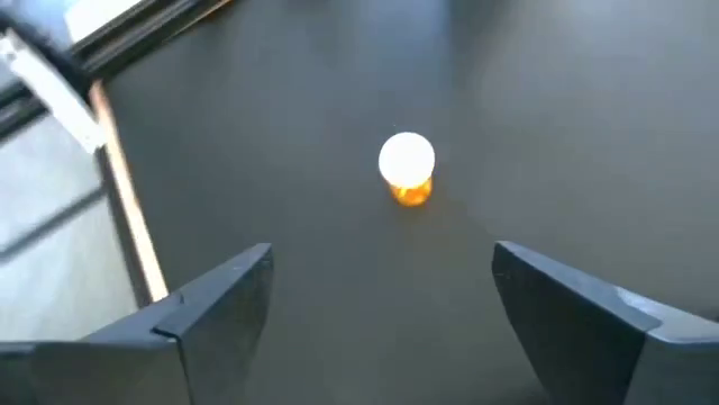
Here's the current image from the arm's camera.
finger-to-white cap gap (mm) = 211
